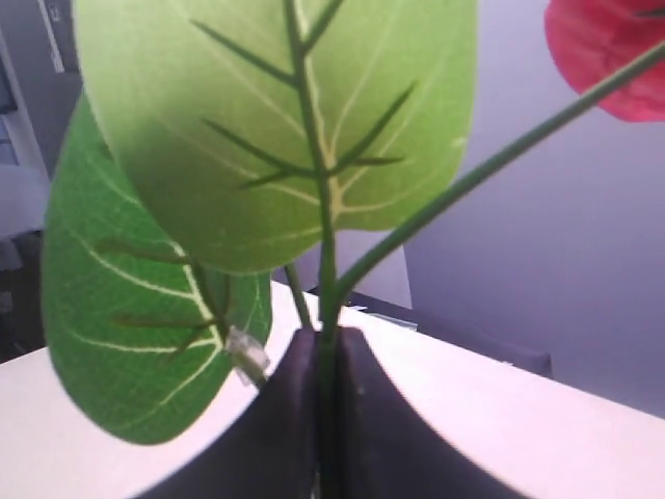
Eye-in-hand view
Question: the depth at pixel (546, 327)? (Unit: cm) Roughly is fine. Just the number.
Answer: 73

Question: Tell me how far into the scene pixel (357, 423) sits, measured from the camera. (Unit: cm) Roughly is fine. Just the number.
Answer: 8

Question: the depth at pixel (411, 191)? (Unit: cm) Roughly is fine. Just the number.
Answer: 10

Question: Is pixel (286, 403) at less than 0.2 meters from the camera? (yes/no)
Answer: yes

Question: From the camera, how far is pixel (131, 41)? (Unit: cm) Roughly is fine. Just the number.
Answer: 8

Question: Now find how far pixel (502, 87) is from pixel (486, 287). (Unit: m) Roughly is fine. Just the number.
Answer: 0.29

